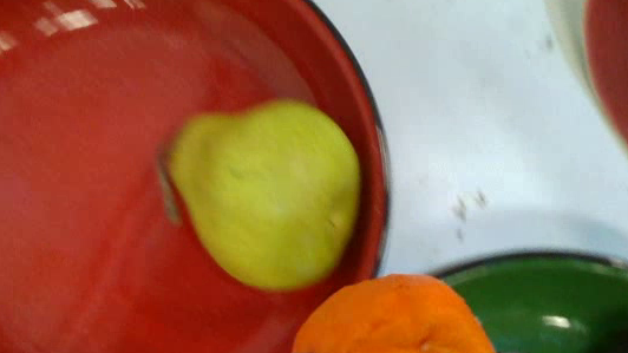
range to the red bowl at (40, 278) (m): 0.357
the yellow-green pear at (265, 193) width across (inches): 3.0
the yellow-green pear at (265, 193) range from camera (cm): 28.0
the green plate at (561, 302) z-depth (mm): 332
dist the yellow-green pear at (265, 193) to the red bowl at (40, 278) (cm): 14.1
